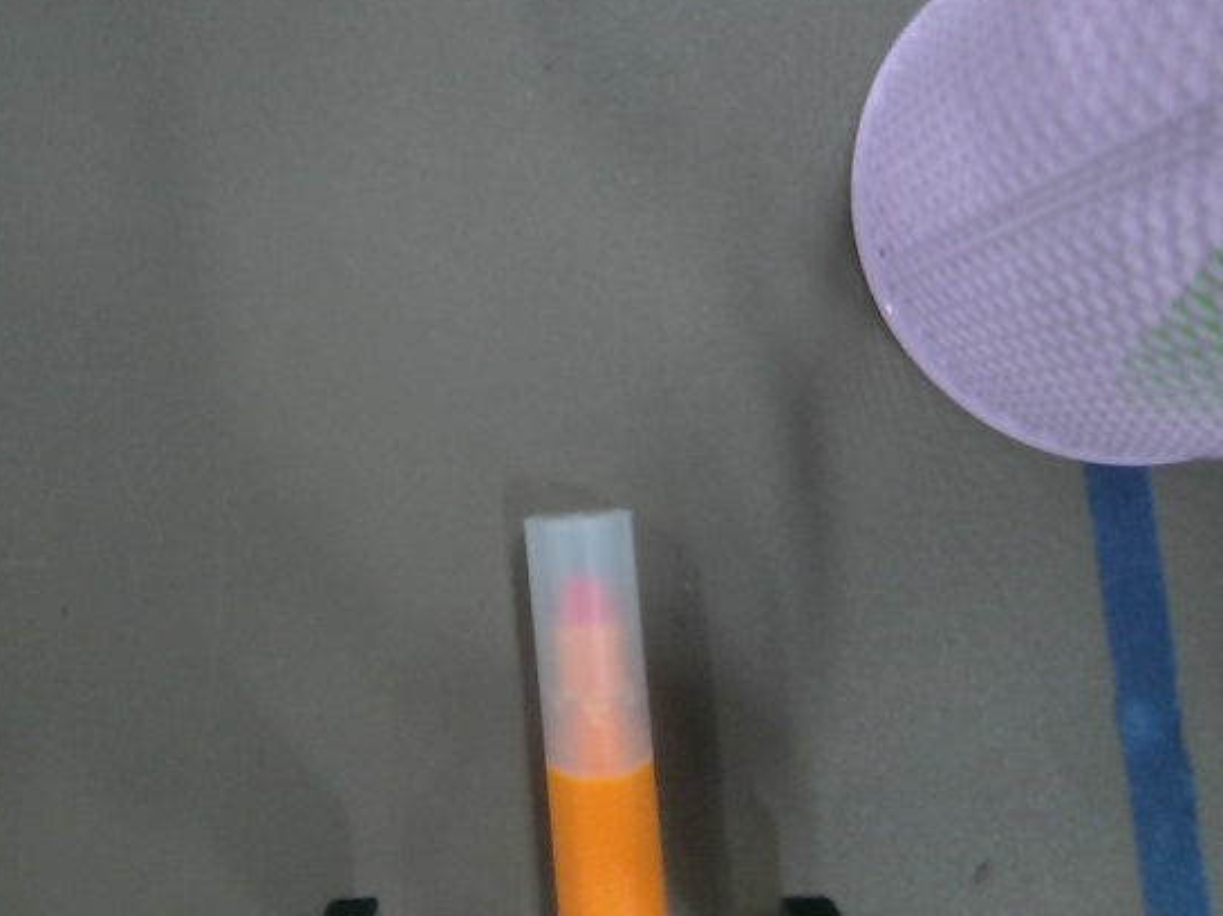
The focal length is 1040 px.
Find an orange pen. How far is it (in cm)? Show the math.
Position in the image: (608, 861)
Edge pixels: (542, 721), (647, 711)
Apparent span = √((647 - 542)² + (721 - 711)²) = 105 px
Actual span ≈ 1.5 cm
Depth = focal length · actual span / apparent span = 1040 · 1.5 / 105 = 14.9 cm
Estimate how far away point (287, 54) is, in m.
0.165
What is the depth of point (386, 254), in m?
0.163
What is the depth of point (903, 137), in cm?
14.7
